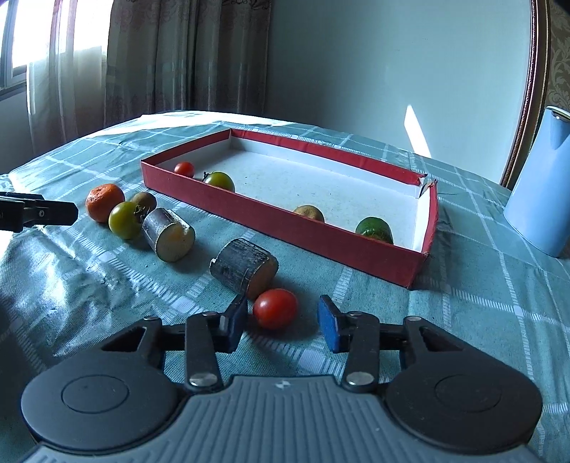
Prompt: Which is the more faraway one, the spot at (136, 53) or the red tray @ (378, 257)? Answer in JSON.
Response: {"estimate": "spot at (136, 53)"}

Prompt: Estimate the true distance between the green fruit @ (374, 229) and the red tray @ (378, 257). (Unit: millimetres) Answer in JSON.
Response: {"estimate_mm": 27}

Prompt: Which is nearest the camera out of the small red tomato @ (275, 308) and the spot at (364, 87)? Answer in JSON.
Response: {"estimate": "small red tomato @ (275, 308)"}

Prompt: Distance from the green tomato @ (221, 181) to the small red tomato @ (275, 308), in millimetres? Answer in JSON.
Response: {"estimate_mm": 149}

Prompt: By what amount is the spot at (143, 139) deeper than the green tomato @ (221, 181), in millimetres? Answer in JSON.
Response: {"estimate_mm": 208}

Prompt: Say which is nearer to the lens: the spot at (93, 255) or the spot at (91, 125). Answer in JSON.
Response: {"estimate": "spot at (93, 255)"}

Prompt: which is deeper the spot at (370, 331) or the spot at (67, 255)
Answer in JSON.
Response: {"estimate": "spot at (67, 255)"}

